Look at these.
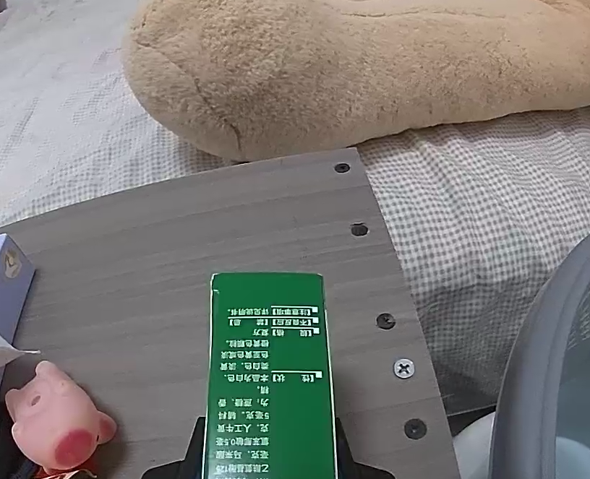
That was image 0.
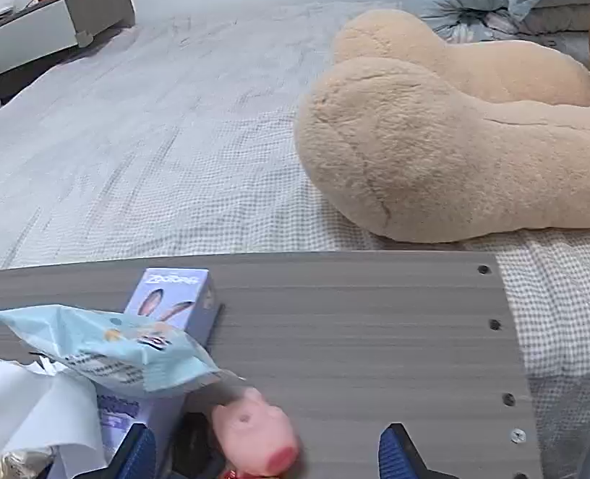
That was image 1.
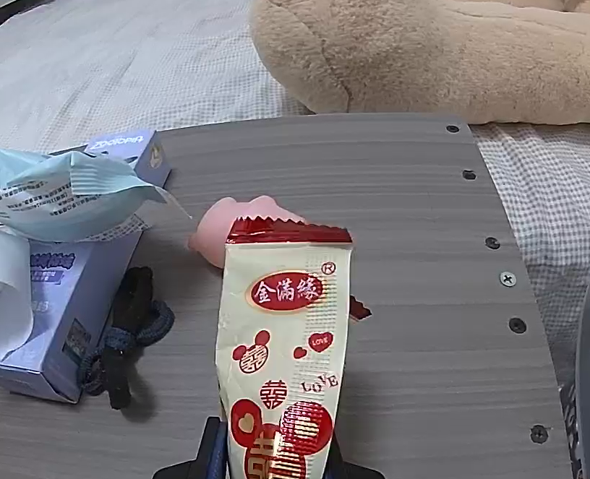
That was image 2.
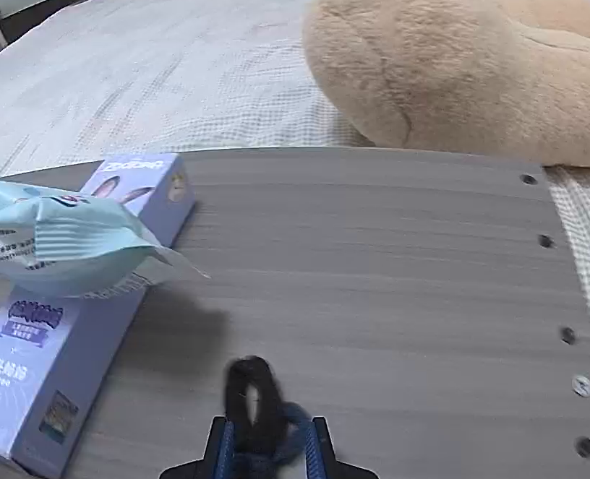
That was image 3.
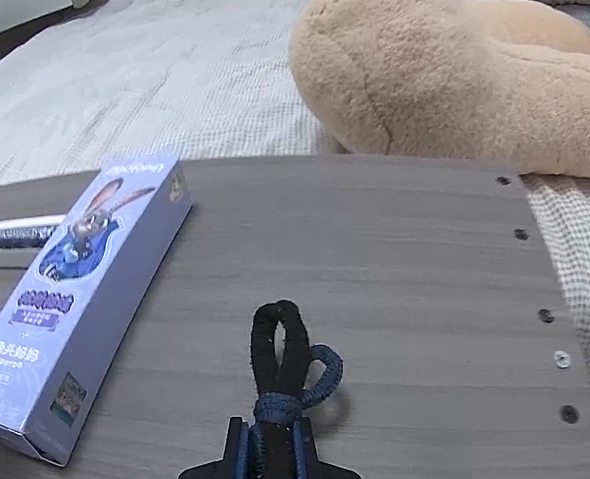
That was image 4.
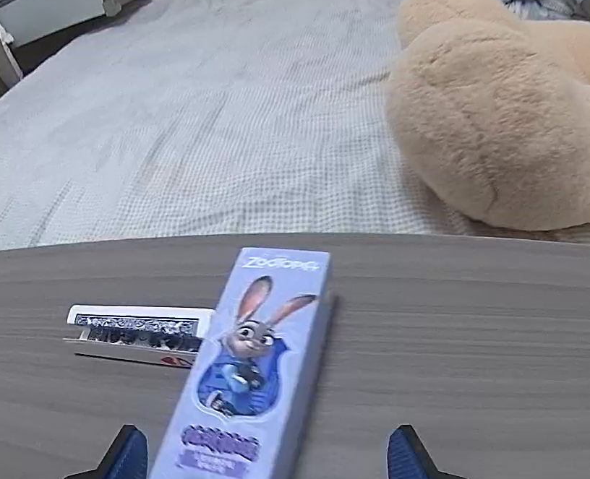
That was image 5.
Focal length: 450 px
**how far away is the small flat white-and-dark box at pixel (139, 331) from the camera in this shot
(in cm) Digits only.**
20.8

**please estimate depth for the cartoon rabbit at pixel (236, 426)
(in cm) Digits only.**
14.7

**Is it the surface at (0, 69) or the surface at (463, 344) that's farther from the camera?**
surface at (0, 69)

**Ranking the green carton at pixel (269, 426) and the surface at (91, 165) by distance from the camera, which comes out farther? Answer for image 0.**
surface at (91, 165)

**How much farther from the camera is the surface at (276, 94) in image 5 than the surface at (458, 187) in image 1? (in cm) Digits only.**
28.0

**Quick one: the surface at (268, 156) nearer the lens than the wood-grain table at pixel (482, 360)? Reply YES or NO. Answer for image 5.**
NO

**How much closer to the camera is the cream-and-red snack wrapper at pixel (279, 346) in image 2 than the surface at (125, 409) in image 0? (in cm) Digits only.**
5.7

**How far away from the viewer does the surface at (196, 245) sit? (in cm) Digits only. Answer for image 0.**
21.3

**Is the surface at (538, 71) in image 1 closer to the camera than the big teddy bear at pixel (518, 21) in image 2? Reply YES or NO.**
NO

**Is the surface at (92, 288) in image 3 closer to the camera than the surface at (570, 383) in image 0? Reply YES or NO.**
YES

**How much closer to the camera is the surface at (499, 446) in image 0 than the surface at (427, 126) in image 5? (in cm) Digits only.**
19.1

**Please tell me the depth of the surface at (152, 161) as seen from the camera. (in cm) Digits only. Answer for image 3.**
20.2

